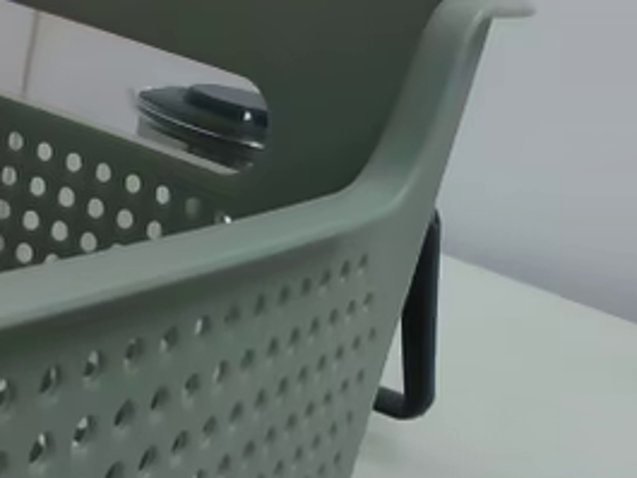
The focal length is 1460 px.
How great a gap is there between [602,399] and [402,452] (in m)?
0.16

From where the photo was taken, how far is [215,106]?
1.798ft

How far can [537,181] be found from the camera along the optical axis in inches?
36.22

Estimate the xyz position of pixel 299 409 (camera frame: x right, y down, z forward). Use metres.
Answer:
(-0.004, 0.034, 0.287)

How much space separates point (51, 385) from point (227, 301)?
46mm

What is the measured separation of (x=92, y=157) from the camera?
1.341 feet

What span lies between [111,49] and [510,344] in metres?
0.26

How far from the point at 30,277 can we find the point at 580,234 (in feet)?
2.50

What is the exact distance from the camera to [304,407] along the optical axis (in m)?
0.29

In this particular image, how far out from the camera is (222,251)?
0.21m

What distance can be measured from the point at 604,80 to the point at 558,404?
27.3 cm

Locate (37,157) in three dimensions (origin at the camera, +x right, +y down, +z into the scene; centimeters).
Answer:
(-8.0, -2.3, 41.5)

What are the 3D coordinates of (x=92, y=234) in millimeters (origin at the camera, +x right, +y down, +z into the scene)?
(-64, -1, 412)

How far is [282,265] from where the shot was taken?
0.25 meters

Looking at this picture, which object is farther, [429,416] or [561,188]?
[561,188]

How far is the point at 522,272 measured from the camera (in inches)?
36.72

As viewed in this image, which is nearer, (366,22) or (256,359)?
(256,359)

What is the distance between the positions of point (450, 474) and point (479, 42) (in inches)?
11.75

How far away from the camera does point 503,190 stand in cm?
92.9

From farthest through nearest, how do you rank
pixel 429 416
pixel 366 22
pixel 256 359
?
pixel 429 416, pixel 366 22, pixel 256 359

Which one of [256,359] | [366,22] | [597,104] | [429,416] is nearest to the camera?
[256,359]

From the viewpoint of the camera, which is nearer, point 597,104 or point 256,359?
point 256,359

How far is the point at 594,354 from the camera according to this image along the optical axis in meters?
0.78
